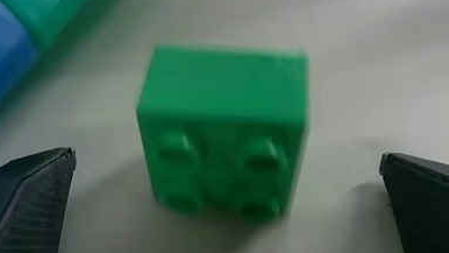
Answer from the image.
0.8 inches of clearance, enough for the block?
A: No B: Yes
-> A
